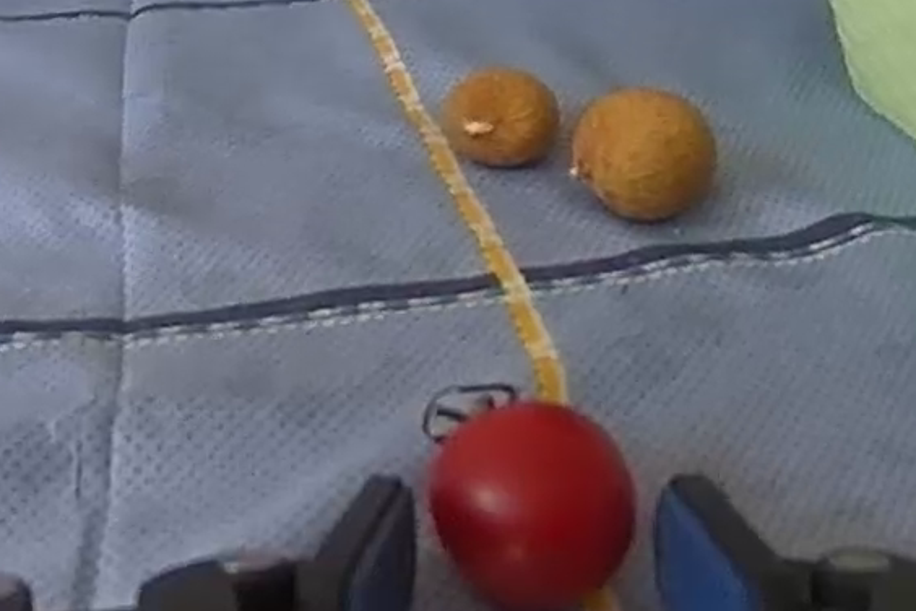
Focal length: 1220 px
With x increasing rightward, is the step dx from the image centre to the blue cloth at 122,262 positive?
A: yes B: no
B
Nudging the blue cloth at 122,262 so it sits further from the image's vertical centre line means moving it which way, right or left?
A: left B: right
A
